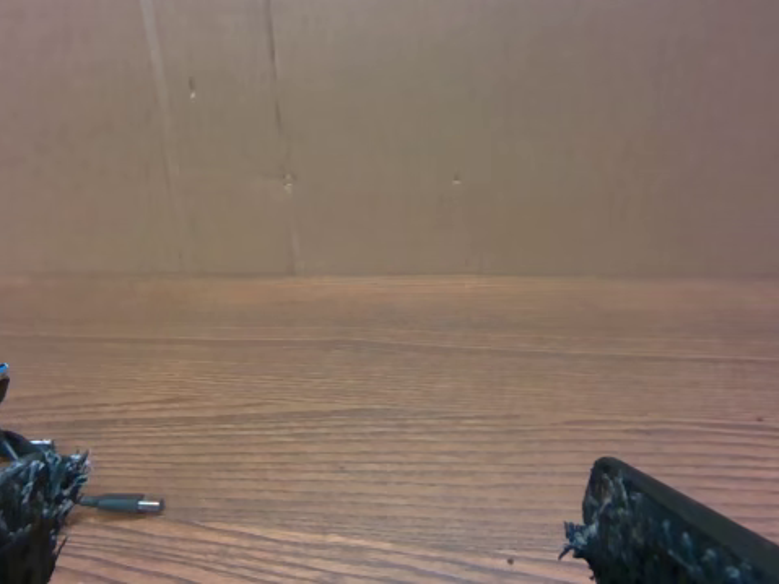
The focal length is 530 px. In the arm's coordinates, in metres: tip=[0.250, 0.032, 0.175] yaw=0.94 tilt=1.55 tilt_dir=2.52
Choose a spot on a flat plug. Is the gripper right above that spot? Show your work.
Flat plug: pixel (126, 505)
Spot straight below the gripper: below the image
Error right in the image ≈ -0.144 m
Error up in the image ≈ 0.166 m
Image right, in the arm's axes = (cos(yaw), sin(yaw)) = (cos(0.94), sin(0.94)) = (0.590, 0.808)
Image up, in the arm's axes = (-sin(yaw), cos(yaw)) = (-0.808, 0.590)
Move = error right × image right + error up × image up = -0.144 × (0.590, 0.808) + 0.166 × (-0.808, 0.590) = (-0.219, -0.018) m
Target = tip + move = (0.250, 0.032) + (-0.219, -0.018) = (0.031, 0.014) m
Distance to move = √((-0.219)² + (-0.018)²) = 0.220 m
Lined up (within 0.02 m)? 0.220 ≥ 0.02, so no
